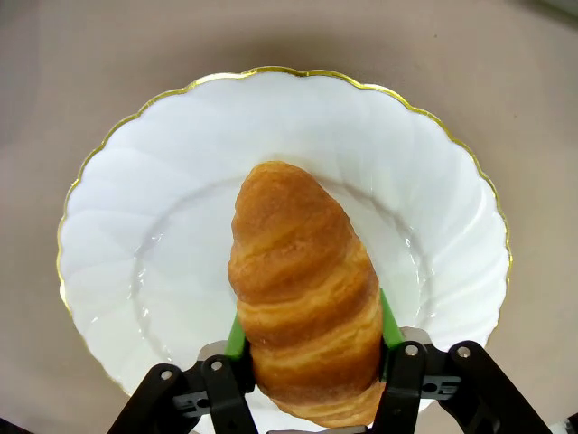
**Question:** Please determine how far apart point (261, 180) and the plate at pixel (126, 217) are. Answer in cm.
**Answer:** Around 6.0 centimetres, point to point.

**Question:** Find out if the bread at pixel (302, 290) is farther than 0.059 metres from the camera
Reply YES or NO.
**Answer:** YES

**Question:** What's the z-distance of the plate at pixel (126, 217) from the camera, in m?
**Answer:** The camera is 0.123 metres from the plate at pixel (126, 217).

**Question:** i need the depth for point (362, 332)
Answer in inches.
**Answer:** Depth: 4.3 inches.

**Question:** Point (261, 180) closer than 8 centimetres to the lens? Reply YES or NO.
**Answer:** NO

